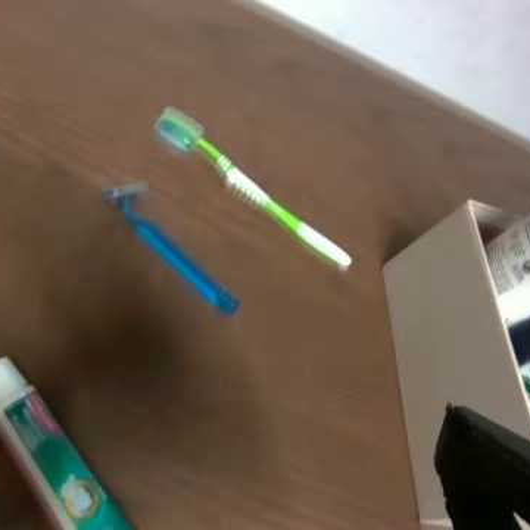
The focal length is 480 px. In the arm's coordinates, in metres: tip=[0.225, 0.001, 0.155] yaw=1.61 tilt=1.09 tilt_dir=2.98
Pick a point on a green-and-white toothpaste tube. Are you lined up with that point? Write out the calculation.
Green-and-white toothpaste tube: at (80, 507)
Spot straight below the gripper: (73, 518)
Error right in the image: about 0.003 m
Error up in the image: about 0.005 m
Image right, in the arm's axes = (cos(yaw), sin(yaw)) = (cos(1.61), sin(1.61)) = (-0.039, 0.999)
Image up, in the arm's axes = (-sin(yaw), cos(yaw)) = (-0.999, -0.039)
Move = error right * image right + error up * image up = 0.003 * (-0.039, 0.999) + 0.005 * (-0.999, -0.039) = (-0.005, 0.003) m
Goal = tip + move = (0.225, 0.001) + (-0.005, 0.003) = (0.220, 0.004) m
Length of the move = sqrt((-0.005)^2 + 0.003^2) = 0.006 m
Lined up (within 0.02 m)? 0.006 < 0.02, so yes
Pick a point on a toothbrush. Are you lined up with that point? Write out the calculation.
Toothbrush: at (177, 130)
Spot straight below the gripper: (73, 518)
Error right in the image: about 0.039 m
Error up in the image: about 0.273 m
Image right, in the arm's axes = (cos(yaw), sin(yaw)) = (cos(1.61), sin(1.61)) = (-0.039, 0.999)
Image up, in the arm's axes = (-sin(yaw), cos(yaw)) = (-0.999, -0.039)
Move = error right * image right + error up * image up = 0.039 * (-0.039, 0.999) + 0.273 * (-0.999, -0.039) = (-0.274, 0.028) m
Goal = tip + move = (0.225, 0.001) + (-0.274, 0.028) = (-0.049, 0.029) m
Length of the move = sqrt((-0.274)^2 + 0.028^2) = 0.275 m
Lined up (within 0.02 m)? 0.275 >= 0.02, so no
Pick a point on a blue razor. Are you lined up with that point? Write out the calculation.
Blue razor: at (122, 193)
Spot straight below the gripper: (73, 518)
Error right in the image: about 0.004 m
Error up in the image: about 0.201 m
Image right, in the arm's axes = (cos(yaw), sin(yaw)) = (cos(1.61), sin(1.61)) = (-0.039, 0.999)
Image up, in the arm's axes = (-sin(yaw), cos(yaw)) = (-0.999, -0.039)
Move = error right * image right + error up * image up = 0.004 * (-0.039, 0.999) + 0.201 * (-0.999, -0.039) = (-0.201, -0.004) m
Goal = tip + move = (0.225, 0.001) + (-0.201, -0.004) = (0.024, -0.003) m
Length of the move = sqrt((-0.201)^2 + (-0.004)^2) = 0.201 m
Lined up (within 0.02 m)? 0.201 >= 0.02, so no
